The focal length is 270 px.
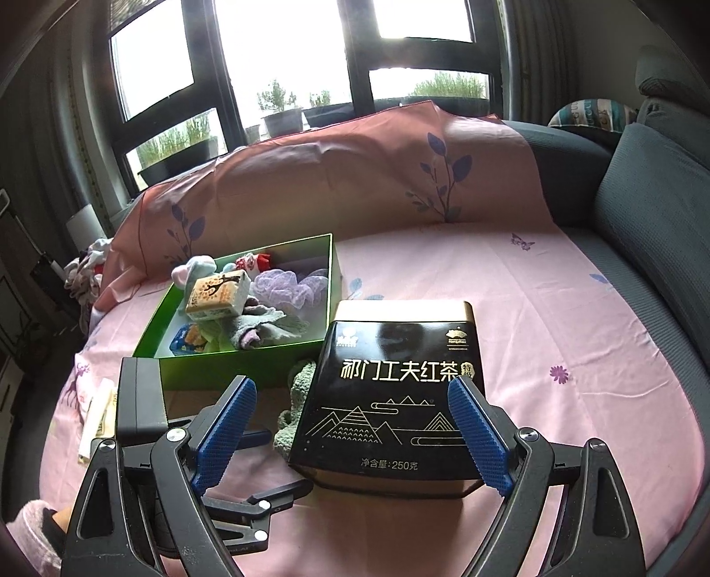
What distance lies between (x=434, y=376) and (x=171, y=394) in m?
0.331

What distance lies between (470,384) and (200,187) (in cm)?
63.1

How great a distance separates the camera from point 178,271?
0.308 meters

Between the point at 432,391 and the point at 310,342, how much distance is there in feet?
0.386

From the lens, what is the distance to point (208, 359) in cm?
25.0

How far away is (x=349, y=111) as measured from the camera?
3.231 feet

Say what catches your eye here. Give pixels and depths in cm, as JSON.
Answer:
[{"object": "tea tin", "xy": [395, 390], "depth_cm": 16.7}, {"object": "box", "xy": [248, 355], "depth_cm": 24.5}, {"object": "cloth", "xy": [295, 400], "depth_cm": 20.6}]

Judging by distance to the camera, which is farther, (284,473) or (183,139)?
(183,139)

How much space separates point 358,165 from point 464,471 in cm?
52.1

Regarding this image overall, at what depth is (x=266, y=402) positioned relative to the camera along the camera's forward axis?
0.276 metres

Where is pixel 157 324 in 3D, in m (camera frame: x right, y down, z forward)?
(-0.283, 0.030, 0.323)

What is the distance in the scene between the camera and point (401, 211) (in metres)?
0.513

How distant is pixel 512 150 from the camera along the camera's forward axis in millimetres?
445

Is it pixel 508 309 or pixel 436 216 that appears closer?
pixel 508 309

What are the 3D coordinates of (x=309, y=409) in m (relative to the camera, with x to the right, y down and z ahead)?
(-0.028, 0.069, 0.167)

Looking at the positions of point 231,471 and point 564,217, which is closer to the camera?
point 231,471

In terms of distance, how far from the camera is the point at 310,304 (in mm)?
335

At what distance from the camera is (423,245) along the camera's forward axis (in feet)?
1.491
